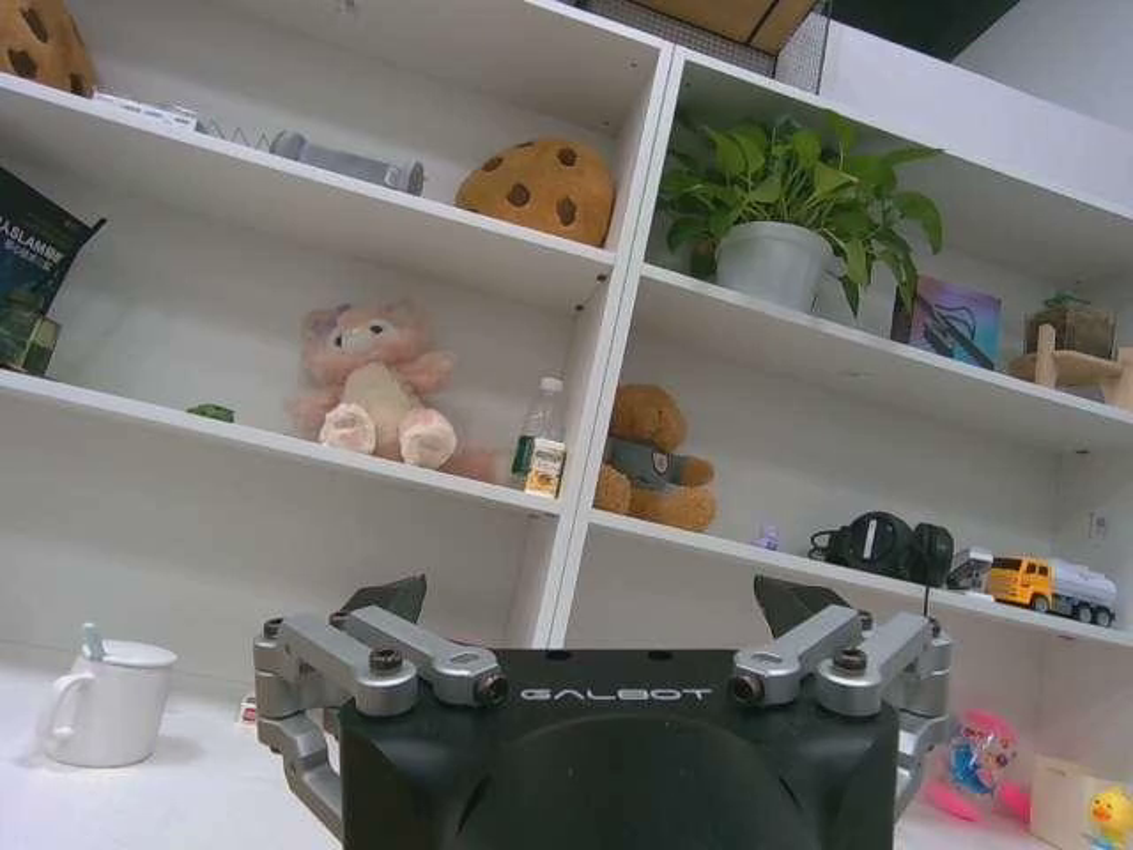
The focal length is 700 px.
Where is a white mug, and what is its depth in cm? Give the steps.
Location: (107, 703)
Opposite edges: (53, 686), (159, 721)
Size in the image = sqrt((159 - 53)^2 + (721 - 686)^2) = 112 px
Real size: about 9.9 cm
Distance = focal length * real size / size in the image = 700 * 9.9 / 112 = 61.9 cm
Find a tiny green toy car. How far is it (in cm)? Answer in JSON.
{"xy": [209, 413], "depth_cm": 87.6}
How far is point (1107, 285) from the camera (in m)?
1.31
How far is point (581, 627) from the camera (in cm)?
111.8
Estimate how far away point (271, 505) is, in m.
1.04
